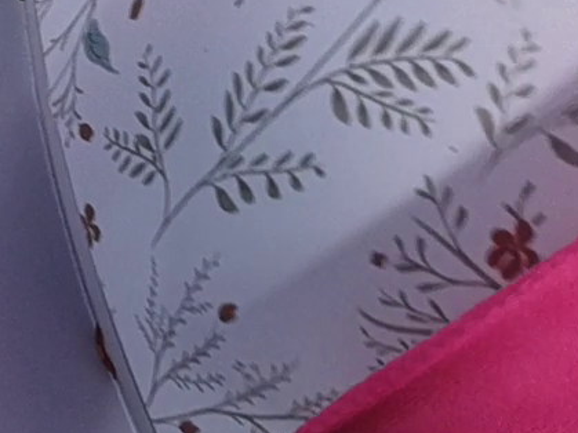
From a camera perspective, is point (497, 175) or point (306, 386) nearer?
point (497, 175)

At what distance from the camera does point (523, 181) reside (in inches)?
3.83

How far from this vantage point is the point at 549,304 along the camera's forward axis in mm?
89

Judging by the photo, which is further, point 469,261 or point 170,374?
point 170,374

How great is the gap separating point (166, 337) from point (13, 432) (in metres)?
0.10

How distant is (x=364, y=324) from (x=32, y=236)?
189 millimetres

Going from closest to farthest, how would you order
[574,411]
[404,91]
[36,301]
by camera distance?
[574,411] → [404,91] → [36,301]

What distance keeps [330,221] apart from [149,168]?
0.07m

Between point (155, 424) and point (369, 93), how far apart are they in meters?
0.13

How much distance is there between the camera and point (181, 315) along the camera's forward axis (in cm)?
14.2

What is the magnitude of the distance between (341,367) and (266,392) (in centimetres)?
2.5

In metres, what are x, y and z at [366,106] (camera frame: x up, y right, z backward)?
(0.028, 0.019, -0.115)

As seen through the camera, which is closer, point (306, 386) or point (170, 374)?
point (306, 386)

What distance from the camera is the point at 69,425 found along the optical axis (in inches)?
7.53

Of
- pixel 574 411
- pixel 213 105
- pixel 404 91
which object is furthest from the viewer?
pixel 213 105

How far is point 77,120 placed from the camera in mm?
169

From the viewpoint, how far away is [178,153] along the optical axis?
0.470 ft

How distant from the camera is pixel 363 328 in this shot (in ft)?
0.38

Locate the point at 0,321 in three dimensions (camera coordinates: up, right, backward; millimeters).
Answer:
(-48, -134, -187)

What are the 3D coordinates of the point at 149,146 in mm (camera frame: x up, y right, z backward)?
(23, -46, -149)

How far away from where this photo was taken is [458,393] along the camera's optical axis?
96 millimetres

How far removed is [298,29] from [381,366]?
93mm

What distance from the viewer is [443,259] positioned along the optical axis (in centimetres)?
10.6
